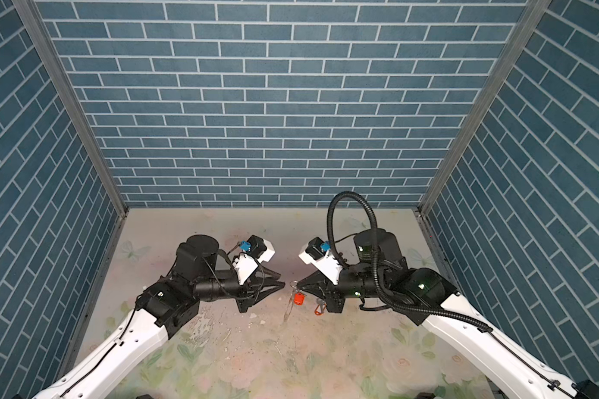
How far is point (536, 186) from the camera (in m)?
0.77
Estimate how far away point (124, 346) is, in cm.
46.3
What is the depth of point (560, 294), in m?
0.70
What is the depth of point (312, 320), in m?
0.94
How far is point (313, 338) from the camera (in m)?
0.91
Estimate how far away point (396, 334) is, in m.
0.92
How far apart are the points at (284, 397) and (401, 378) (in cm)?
31.7
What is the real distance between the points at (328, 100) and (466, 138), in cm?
47.6
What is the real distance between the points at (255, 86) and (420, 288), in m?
0.70
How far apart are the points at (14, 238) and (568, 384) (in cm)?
102.1
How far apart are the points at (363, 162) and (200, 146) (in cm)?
56.3
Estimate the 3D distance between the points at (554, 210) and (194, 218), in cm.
104.7
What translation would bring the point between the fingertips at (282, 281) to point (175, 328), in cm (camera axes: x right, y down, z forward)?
-18.7, 5.9, -13.6
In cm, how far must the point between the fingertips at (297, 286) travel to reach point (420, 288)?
26.1
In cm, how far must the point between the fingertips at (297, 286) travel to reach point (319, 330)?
29.5
